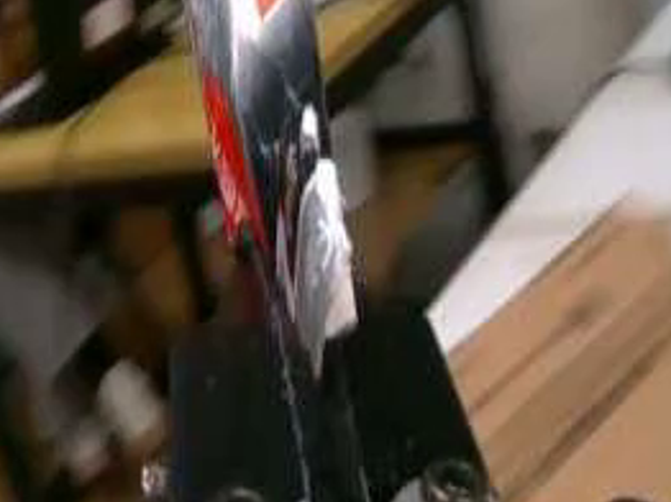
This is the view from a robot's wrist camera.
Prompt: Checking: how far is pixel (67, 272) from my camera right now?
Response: Around 1.69 m.

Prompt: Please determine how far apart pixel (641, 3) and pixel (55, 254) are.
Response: Approximately 1.79 m.

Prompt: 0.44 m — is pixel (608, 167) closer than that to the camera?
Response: No.

